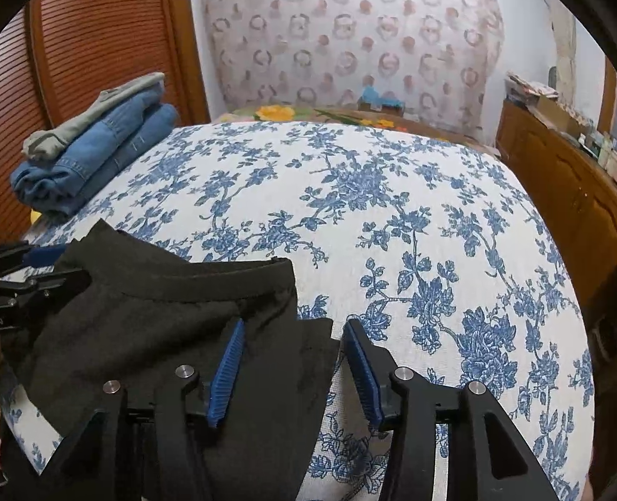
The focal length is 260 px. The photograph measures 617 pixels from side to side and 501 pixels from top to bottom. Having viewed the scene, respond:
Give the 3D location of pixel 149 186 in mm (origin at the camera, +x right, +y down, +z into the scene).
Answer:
(-176, -73, 241)

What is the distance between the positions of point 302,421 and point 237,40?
7.544 ft

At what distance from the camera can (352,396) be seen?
10.5cm

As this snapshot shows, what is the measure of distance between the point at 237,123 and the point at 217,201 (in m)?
0.212

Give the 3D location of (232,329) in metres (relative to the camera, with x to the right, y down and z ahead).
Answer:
(-0.031, 0.033, 0.099)

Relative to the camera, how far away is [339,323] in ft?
0.436

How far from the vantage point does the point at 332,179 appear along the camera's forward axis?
228 mm

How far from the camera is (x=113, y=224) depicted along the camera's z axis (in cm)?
20.1

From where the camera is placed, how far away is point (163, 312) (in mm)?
120

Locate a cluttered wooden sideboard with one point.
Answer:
(571,197)

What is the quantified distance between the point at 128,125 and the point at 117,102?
4.1cm

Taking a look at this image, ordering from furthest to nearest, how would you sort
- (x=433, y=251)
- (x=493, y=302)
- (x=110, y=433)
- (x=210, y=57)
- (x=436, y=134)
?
(x=210, y=57) > (x=436, y=134) > (x=433, y=251) > (x=493, y=302) > (x=110, y=433)

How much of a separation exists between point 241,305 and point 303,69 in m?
2.046

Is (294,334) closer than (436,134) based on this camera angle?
Yes

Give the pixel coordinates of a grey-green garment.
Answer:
(71,128)

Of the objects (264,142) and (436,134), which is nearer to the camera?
(264,142)

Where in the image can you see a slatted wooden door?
[91,43]

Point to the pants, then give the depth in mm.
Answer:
(154, 306), 123 mm

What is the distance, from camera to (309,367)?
10.9 centimetres

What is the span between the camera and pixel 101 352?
0.101 metres

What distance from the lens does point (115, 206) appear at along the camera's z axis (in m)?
0.221
